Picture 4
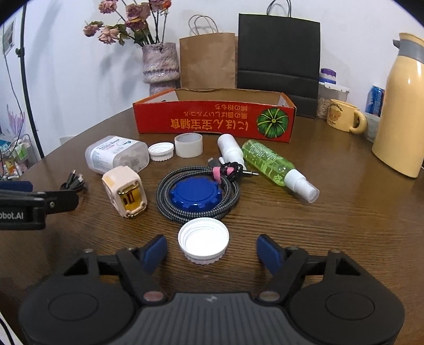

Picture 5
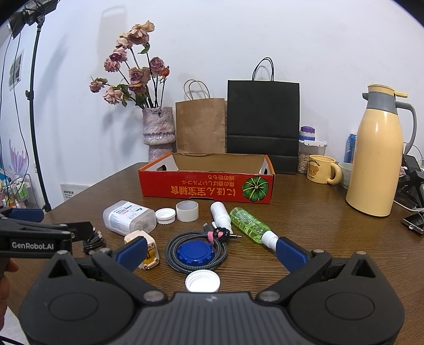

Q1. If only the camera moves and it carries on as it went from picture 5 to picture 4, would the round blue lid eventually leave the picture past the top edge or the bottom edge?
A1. The top edge.

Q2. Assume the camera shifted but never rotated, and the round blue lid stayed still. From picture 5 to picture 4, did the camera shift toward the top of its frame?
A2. No.

